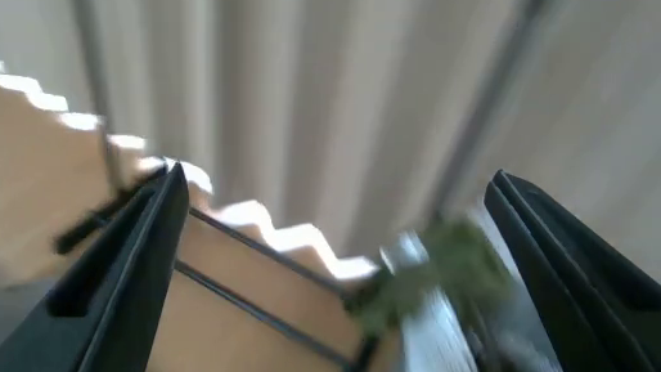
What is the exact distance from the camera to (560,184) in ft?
2.243

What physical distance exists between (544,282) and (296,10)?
2.062 feet

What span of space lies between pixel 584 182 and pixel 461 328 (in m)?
0.382

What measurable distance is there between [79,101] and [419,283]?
1.002 metres

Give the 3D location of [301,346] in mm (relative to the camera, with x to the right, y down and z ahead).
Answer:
(-62, 343, 873)

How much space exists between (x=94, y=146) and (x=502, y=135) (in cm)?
110.3

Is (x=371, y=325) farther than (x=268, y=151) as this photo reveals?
No

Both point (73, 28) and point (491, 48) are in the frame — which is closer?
point (491, 48)

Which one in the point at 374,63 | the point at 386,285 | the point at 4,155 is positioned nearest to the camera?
the point at 386,285

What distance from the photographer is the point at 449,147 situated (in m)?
0.731

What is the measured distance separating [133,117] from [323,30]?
1.873 feet

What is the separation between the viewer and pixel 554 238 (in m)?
0.157

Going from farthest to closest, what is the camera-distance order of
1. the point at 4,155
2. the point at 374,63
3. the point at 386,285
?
the point at 4,155 → the point at 374,63 → the point at 386,285

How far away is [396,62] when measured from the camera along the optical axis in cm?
67.2

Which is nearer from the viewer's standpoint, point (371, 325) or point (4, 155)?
point (371, 325)

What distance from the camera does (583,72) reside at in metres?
0.577

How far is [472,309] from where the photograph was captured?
0.430 meters

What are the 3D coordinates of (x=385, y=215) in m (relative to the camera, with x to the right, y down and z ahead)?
(0.116, 0.064, 0.898)

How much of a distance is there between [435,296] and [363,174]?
0.415 metres

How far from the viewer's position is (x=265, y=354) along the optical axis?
850 millimetres

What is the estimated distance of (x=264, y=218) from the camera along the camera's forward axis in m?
1.044

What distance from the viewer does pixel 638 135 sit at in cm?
59.3

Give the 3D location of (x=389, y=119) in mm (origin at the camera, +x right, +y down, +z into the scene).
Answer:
(102, -117, 741)
